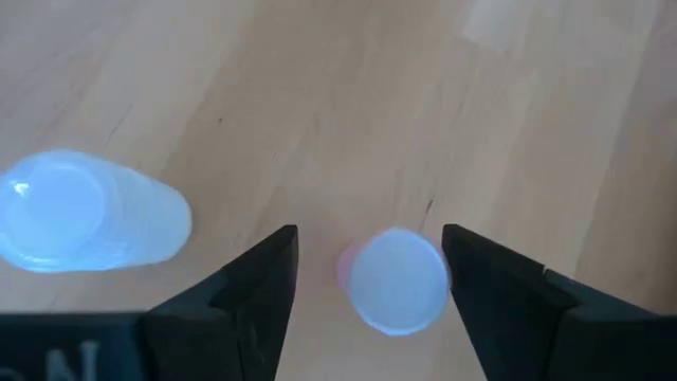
Say the depth of the small pink-tinted medicine bottle near (394, 277). In cm, please. Round it. Reply in plain English.

Along the camera's viewing axis, the small pink-tinted medicine bottle near (394, 277) is 9 cm out.

